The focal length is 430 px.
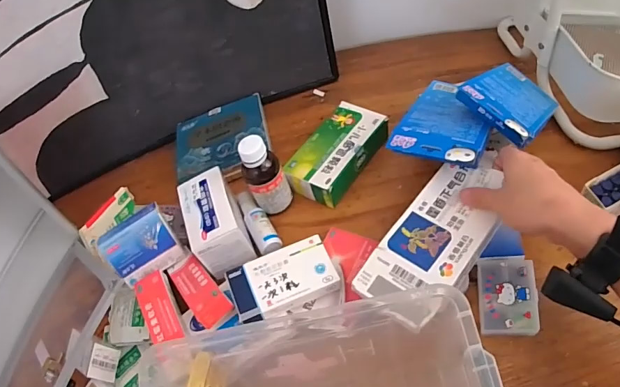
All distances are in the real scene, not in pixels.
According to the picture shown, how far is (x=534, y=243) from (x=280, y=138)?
15.40 inches

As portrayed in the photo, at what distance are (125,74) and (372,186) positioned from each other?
1.354 ft

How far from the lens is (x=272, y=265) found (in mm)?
469

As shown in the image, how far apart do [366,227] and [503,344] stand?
0.21m

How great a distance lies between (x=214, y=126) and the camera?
64.8 cm

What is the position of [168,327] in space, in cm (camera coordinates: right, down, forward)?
(-16.5, 14.0, 44.7)

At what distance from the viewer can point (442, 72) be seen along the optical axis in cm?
67.5

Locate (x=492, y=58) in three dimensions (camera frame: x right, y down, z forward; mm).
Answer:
(308, -252, 690)

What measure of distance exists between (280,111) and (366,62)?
0.17 metres

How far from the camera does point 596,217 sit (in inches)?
11.59

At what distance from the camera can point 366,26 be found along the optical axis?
0.72m

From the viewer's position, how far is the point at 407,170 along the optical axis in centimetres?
56.7

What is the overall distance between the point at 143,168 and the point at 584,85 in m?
0.70

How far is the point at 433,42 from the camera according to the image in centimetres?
72.1

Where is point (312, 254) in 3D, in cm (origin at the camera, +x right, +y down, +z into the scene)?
(0.3, 6.7, 47.3)

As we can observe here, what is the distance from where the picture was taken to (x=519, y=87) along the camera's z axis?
20.72 inches

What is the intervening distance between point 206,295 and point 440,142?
30.1cm

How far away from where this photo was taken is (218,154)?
0.61 metres
